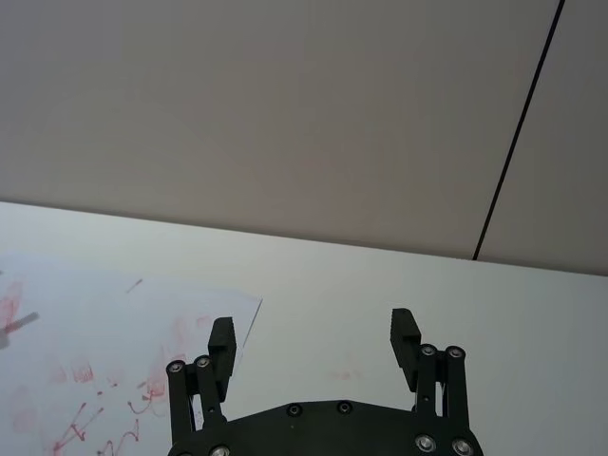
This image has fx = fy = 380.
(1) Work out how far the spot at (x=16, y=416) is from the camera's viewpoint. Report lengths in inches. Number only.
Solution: 10.3
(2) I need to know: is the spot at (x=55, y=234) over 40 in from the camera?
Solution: Nope.
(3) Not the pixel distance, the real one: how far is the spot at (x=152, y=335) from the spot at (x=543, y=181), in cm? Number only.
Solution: 40.8
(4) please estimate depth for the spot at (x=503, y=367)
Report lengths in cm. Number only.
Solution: 31.4
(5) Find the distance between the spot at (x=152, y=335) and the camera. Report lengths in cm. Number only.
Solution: 32.8
